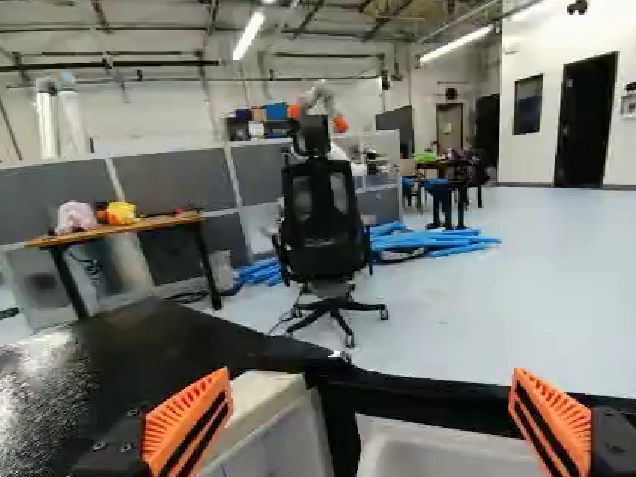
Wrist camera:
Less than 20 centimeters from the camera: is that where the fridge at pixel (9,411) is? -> No
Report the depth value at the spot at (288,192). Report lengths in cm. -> Approx. 189.4 centimeters
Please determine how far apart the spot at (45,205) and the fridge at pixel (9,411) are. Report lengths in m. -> Approx. 2.736 meters
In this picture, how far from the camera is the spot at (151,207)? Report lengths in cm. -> Approx. 285.8 centimeters
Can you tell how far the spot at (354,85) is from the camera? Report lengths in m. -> Approx. 7.661 meters
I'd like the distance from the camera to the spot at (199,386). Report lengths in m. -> Approx. 0.156 meters
